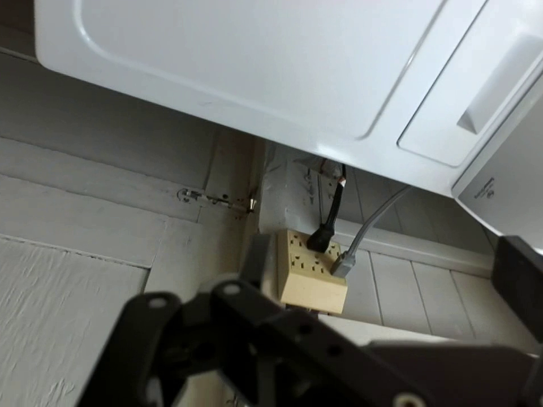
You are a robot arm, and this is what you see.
Question: distance from camera to point (111,298)? Round it.
Answer: The camera is 52 centimeters from point (111,298).

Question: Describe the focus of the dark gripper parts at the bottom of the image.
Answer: Blurry and out of focus

Question: What is the distance between the camera and the gray plug located at (343,264)? Round it.
Answer: Approximately 52 centimeters.

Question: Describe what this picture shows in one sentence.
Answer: A cream multi-outlet adapter with a black plug and a gray plug in it sits in a corner by painted wood paneling, below a white appliance-like panel, with dark gripper parts in the foreground.

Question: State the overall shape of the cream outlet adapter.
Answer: Boxy, like a rectangular block

